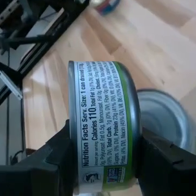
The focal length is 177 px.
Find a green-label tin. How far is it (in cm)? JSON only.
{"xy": [101, 128], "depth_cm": 8.0}
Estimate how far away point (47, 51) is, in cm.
69.4
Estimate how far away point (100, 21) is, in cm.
52.3
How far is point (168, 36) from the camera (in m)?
0.340
